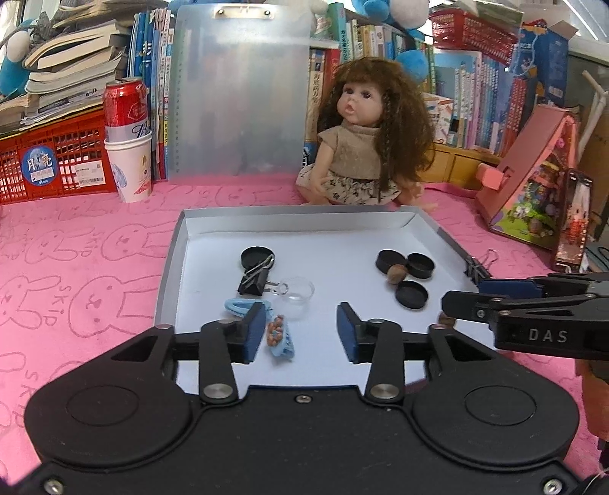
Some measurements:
Q: What's the range from the camera to pixel (x=246, y=162)?
A. 6.4 centimetres B. 45.1 centimetres C. 23.5 centimetres D. 12.2 centimetres
A: B
Q: Report the depth value at pixel (x=98, y=117).
A. 6.8 centimetres B. 32.7 centimetres C. 14.9 centimetres D. 3.1 centimetres
A: B
Q: For pixel (x=288, y=254) and pixel (x=343, y=44), whose distance to the camera is larger?
A. pixel (x=288, y=254) B. pixel (x=343, y=44)
A: B
Q: Taking 20 centimetres as the threshold, is pixel (x=234, y=181) beyond it from the camera?
A. Yes B. No
A: A
Q: I want to know how far pixel (x=98, y=117) is from pixel (x=343, y=44).
A. 43.3 centimetres B. 21.4 centimetres C. 30.4 centimetres
A: A
Q: Depth estimate for pixel (x=182, y=101), please.
A. 22.3 centimetres B. 38.9 centimetres
A: B
Q: I'd like the distance from the camera to pixel (x=454, y=139).
A. 26.2 centimetres B. 51.1 centimetres
A: B
